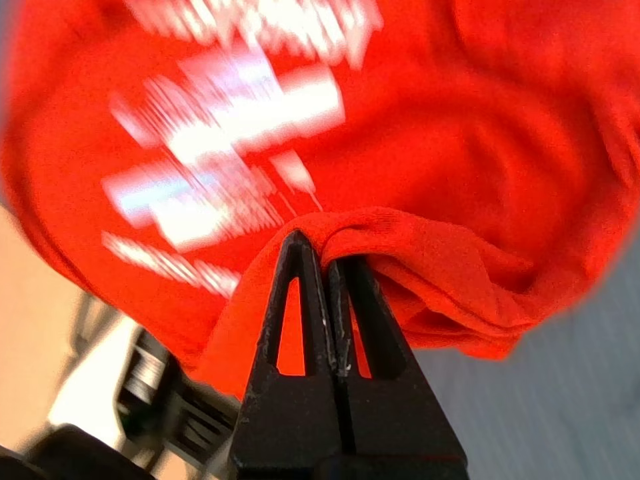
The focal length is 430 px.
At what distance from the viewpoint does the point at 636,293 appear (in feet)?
0.639

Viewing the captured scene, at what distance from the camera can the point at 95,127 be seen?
21.3 centimetres

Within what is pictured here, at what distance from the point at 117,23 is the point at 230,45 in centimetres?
6.8

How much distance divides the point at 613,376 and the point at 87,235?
27.0 centimetres

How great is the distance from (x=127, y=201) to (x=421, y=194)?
146 millimetres

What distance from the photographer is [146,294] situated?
22.4cm

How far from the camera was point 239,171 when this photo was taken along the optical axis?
198 mm

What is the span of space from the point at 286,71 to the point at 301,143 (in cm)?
3.1

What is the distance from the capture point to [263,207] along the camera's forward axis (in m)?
0.198

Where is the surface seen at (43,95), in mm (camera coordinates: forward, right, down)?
(218, -149, -78)

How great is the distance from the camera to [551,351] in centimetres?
20.8

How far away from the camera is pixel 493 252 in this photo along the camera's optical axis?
17.3 cm

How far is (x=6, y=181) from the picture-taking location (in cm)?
23.0

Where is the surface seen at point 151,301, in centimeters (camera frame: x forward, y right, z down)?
(22.4, -9.1, 3.3)

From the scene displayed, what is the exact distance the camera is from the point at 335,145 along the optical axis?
0.610 feet

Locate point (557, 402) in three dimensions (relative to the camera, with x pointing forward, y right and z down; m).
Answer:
(0.213, 0.112, 0.077)

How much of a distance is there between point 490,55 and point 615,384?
0.156 metres

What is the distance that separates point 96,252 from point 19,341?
1.314 m
